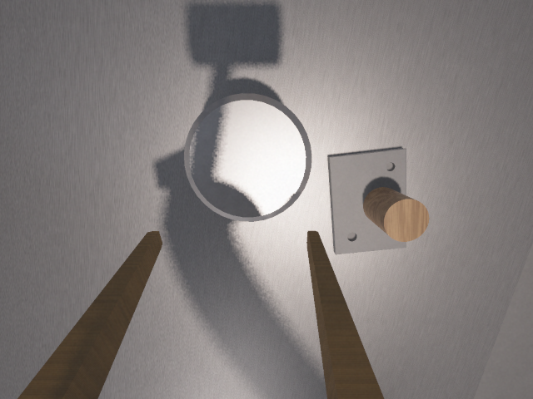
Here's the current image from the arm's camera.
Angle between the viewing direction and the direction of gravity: 13 deg
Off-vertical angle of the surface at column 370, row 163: 90 deg
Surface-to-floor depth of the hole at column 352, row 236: 0.2 inches
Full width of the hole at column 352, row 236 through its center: 0.4 inches
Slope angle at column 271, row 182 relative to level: 0 deg
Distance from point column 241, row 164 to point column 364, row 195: 6.0 inches
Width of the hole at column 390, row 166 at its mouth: 0.3 inches
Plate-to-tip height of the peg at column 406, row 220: 2.0 inches
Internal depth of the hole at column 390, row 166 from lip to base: 0.2 inches
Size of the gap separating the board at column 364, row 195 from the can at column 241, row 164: 1.2 inches
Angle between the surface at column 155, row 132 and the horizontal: 0 deg
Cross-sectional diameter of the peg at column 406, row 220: 1.4 inches
